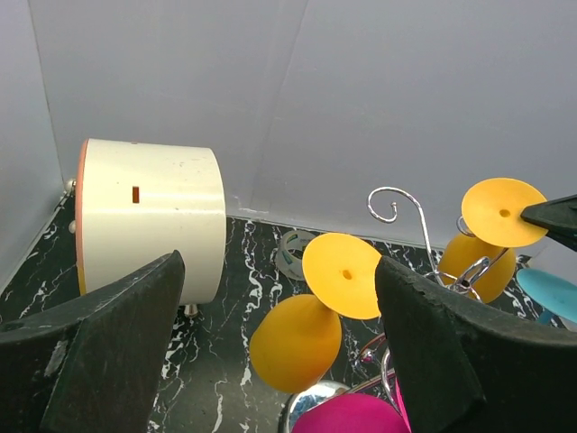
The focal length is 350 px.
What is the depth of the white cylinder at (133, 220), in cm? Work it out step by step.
Physical span ≈ 16.7 cm
Edge pixels: (76, 216), (225, 228)
Apparent span = √((225 − 76)² + (228 − 216)²) = 149 px
Distance from the camera = focal length × physical span ÷ apparent span = 350 × 16.7 ÷ 149 = 39.2 cm
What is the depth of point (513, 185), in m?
0.333
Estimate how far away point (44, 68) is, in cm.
59.6
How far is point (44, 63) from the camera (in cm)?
59.2
